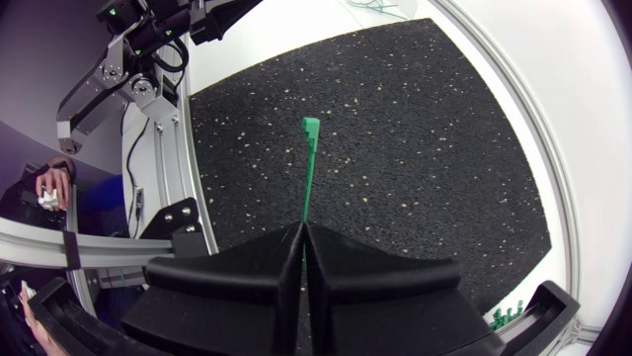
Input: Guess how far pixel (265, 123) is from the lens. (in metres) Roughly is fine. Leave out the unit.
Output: 0.36
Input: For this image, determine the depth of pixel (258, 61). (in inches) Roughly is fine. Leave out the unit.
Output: 17
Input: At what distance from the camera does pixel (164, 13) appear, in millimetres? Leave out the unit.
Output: 196
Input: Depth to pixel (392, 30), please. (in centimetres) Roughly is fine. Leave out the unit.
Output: 39
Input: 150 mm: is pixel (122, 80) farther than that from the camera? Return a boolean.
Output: True
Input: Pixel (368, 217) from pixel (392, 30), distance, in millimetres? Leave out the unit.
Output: 389
